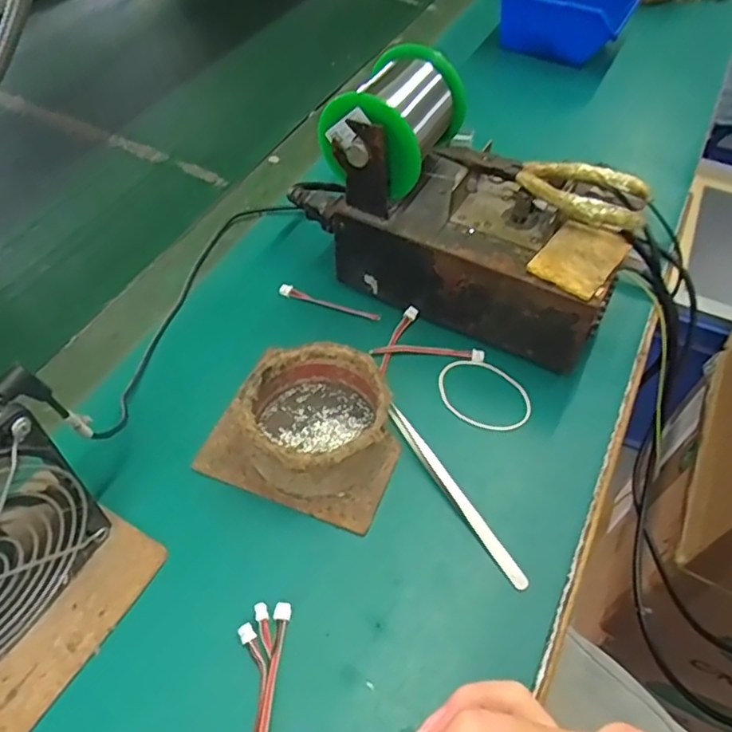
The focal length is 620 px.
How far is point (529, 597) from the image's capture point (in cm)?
32.0

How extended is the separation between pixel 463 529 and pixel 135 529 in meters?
0.180

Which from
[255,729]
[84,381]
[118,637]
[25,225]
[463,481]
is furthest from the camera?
[25,225]

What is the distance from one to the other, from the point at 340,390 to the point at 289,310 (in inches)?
3.32

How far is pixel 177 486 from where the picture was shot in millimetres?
355

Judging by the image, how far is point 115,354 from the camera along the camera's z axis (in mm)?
413

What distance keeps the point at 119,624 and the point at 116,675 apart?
0.078ft

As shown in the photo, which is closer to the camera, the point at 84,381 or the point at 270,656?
the point at 270,656

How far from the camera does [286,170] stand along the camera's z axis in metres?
0.537

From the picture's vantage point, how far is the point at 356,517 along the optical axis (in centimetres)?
34.3

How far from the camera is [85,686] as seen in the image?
29.0cm

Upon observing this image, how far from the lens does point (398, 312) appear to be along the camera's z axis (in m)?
0.440

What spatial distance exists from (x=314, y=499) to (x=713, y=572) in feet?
1.499

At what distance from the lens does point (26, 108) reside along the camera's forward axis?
597mm

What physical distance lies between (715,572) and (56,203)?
68.5 centimetres

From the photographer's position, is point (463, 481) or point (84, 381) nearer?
point (463, 481)

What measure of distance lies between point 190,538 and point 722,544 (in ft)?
1.586

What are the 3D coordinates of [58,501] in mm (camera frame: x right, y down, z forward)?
(-155, 69, 312)

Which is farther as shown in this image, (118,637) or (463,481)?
(463,481)

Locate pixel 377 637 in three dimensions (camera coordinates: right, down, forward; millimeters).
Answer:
(6, 136, 309)

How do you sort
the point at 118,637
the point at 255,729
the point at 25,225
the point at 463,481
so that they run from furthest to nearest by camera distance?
the point at 25,225 → the point at 463,481 → the point at 118,637 → the point at 255,729

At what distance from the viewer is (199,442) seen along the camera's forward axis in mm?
377

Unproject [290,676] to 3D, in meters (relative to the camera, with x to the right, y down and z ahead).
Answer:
(-0.036, 0.148, 0.294)
